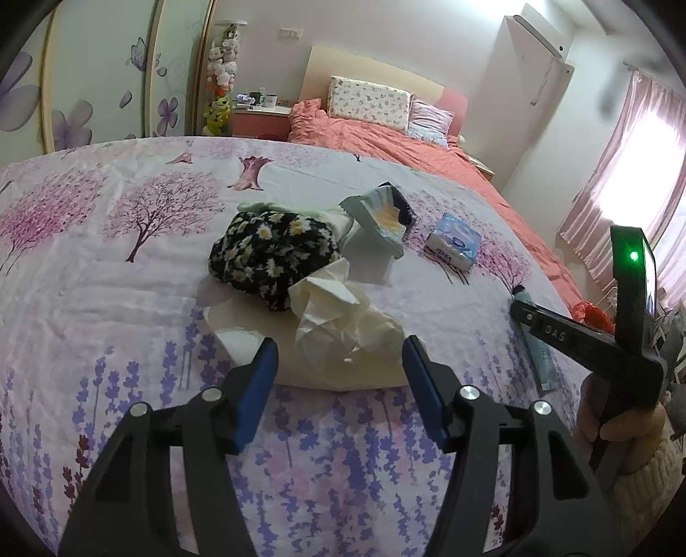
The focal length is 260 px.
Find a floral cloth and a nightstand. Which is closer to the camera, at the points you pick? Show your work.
Floral cloth: at (265, 252), depth ≈ 13.7 cm
Nightstand: at (484, 169), depth ≈ 213.8 cm
Comparison: 13.7 < 213.8
Closer: floral cloth
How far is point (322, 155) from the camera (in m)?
0.365
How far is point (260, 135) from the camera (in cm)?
162.1
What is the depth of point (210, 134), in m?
1.669
